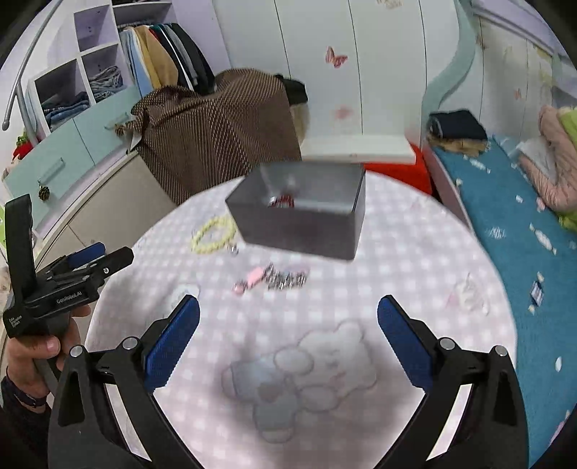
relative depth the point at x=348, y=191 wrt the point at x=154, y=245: -5.2 centimetres
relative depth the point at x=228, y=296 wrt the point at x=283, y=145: -67.2 centimetres
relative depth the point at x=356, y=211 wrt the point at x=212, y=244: -9.9 centimetres
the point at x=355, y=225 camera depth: 20.6 centimetres
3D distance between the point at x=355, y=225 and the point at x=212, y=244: 19.4 centimetres
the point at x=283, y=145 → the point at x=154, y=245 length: 73.4 centimetres
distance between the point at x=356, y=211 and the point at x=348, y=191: 8.3 centimetres
